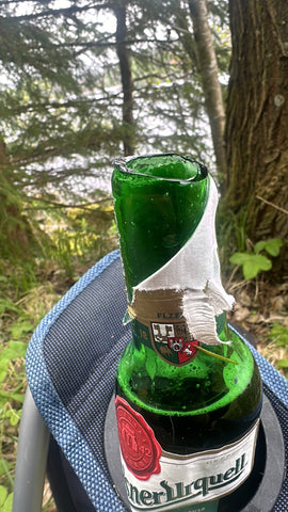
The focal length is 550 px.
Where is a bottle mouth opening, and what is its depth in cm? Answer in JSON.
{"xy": [163, 168], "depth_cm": 21.1}
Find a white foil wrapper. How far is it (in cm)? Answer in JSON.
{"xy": [197, 277], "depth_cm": 20.4}
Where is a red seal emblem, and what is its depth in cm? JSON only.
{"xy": [137, 442], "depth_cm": 22.6}
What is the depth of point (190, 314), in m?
0.206
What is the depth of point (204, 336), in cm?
21.0
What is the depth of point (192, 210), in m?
0.198
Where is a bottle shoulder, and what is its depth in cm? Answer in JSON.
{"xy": [190, 380], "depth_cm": 23.0}
